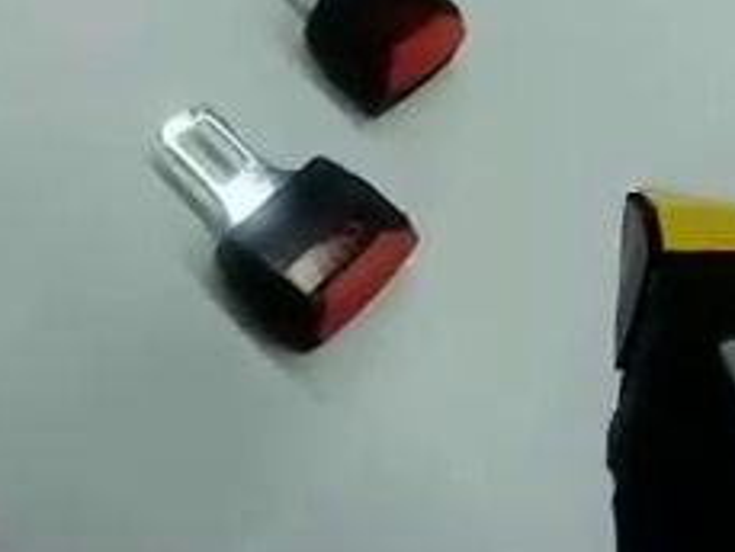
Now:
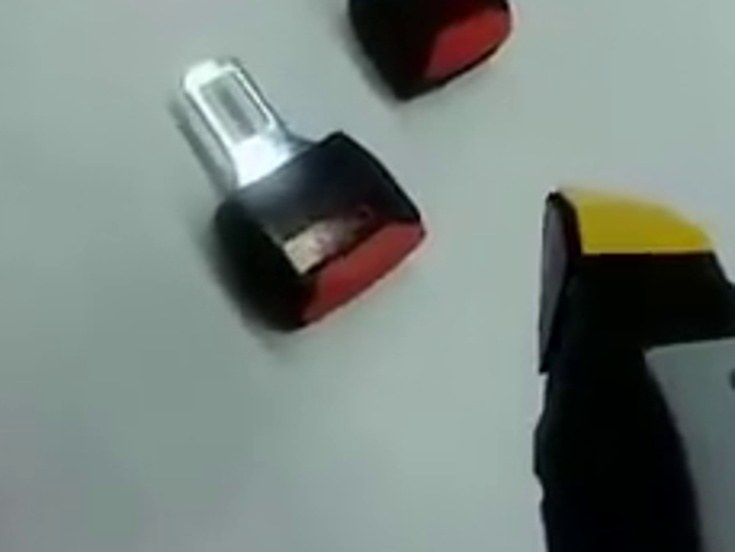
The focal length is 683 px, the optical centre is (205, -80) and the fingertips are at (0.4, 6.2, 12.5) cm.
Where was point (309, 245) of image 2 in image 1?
[310, 267]
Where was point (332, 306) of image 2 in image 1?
[342, 321]
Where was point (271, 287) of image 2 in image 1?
[281, 312]
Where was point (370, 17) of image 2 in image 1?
[327, 43]
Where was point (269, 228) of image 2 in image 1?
[268, 258]
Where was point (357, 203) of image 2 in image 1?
[347, 221]
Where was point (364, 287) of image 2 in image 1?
[369, 298]
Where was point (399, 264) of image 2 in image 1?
[398, 272]
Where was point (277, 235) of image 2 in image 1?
[278, 264]
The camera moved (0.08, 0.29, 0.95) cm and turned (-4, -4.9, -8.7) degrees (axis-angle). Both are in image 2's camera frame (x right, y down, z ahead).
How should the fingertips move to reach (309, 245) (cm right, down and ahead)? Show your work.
In image 1: (310, 267)
Lens distortion: too large to triangulate
Depth by eye ≈ 17.8 cm
Right of the camera ≈ 3.0 cm
Down from the camera ≈ 9.3 cm
Offset = (right, down, depth) - fingertips = (3.0, 9.3, 17.8) - (0.4, 6.2, 12.5) = (2.6, 3.1, 5.3) cm
Would the fingertips close on that exact spot? no
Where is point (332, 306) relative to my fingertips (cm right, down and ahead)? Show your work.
In image 1: (342, 321)
Lens distortion: too large to triangulate
Depth by eye ≈ 17.9 cm
Right of the camera ≈ 3.8 cm
Down from the camera ≈ 11.6 cm
Offset = (right, down, depth) - fingertips = (3.8, 11.6, 17.9) - (0.4, 6.2, 12.5) = (3.4, 5.4, 5.4) cm
Would the fingertips close on that exact spot? no
